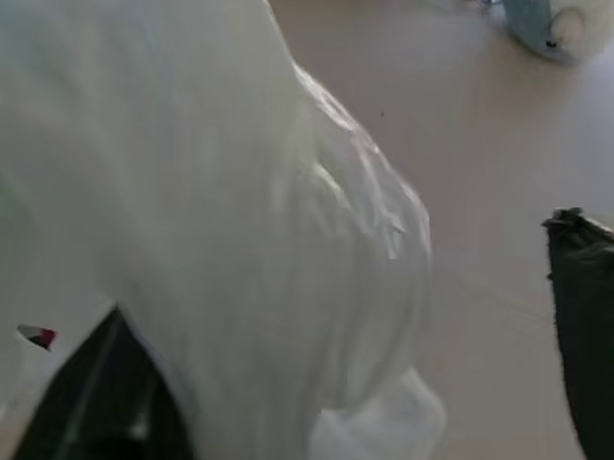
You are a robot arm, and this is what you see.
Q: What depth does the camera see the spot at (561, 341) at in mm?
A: 97 millimetres
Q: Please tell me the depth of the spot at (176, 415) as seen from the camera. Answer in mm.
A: 67 millimetres
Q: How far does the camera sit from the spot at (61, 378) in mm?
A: 66 millimetres
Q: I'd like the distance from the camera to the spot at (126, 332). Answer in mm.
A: 69 millimetres
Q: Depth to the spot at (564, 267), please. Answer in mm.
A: 94 millimetres
